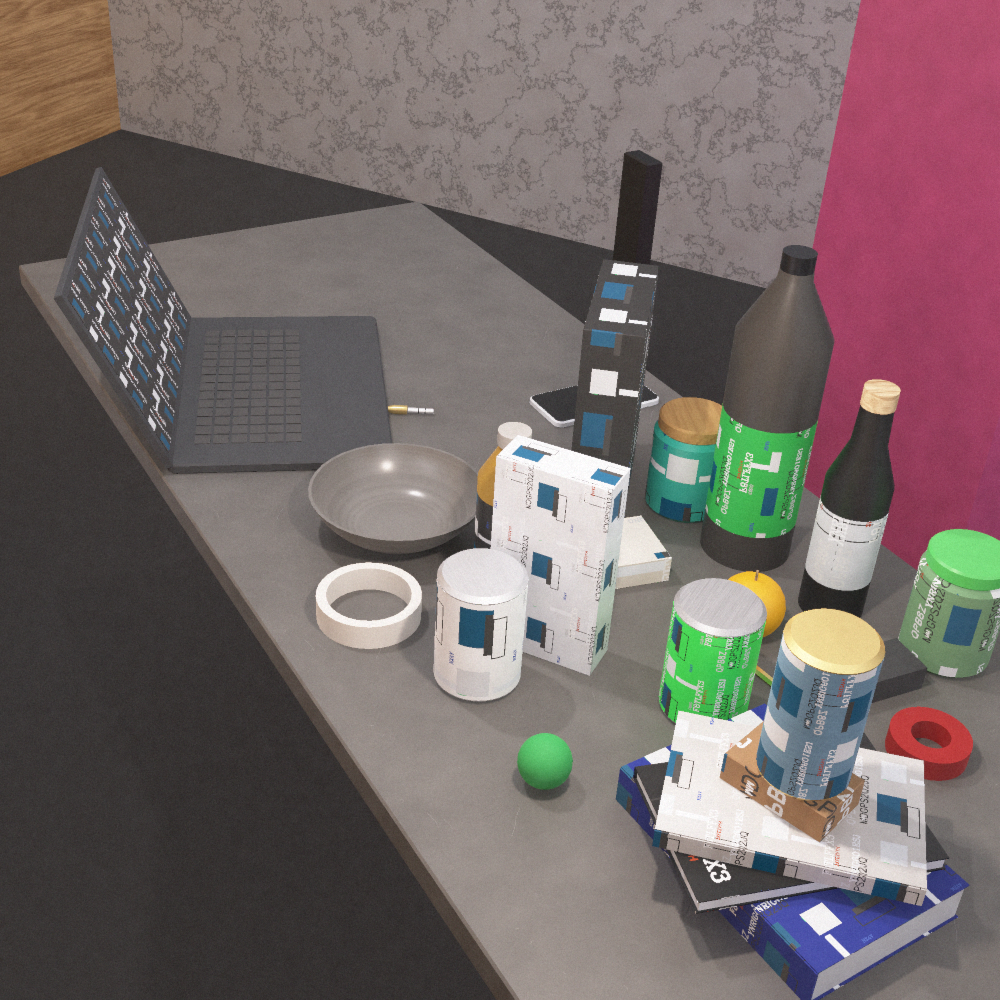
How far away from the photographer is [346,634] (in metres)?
1.16

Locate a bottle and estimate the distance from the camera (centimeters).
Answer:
(853, 509), 116.4 centimeters

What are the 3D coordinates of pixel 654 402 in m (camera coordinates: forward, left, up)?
(1.553, -0.178, 0.113)

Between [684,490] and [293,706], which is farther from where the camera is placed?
[293,706]

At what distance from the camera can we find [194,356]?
1.57m

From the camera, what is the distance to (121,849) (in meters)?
2.01

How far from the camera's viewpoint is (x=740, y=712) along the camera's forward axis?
1098 mm

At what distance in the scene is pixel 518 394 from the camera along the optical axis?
5.123 ft

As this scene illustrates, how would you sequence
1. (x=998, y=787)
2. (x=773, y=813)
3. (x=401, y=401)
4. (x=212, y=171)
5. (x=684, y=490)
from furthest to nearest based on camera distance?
1. (x=212, y=171)
2. (x=401, y=401)
3. (x=684, y=490)
4. (x=998, y=787)
5. (x=773, y=813)

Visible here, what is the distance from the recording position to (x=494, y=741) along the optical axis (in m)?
1.08

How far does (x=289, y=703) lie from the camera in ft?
7.53

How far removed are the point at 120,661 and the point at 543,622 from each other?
141.5 cm

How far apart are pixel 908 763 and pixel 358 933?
112.3cm

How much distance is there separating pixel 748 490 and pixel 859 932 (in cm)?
45.7

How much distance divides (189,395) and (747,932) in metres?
0.87

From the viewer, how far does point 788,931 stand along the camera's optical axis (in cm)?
89.8

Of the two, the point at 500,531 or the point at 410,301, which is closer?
the point at 500,531

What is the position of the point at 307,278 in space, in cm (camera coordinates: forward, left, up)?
(179.5, 25.7, 29.6)
